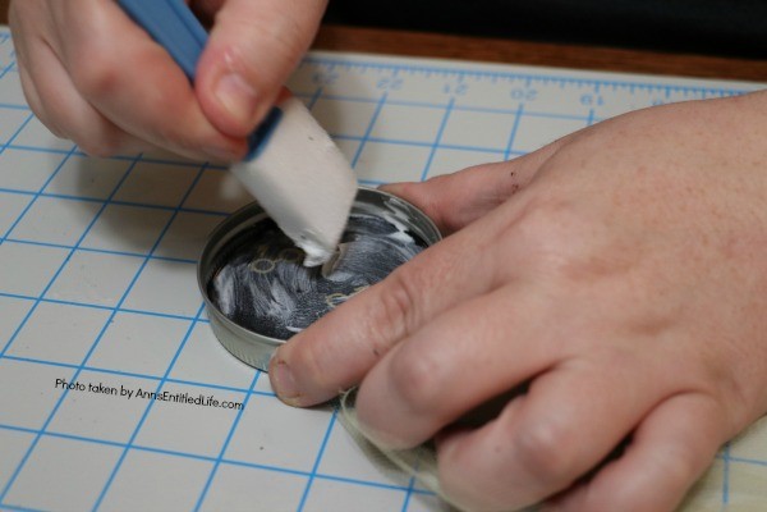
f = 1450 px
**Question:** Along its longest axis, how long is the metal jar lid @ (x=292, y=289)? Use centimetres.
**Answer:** 6.8 centimetres

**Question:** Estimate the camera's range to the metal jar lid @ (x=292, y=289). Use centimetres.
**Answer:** 40.8 centimetres

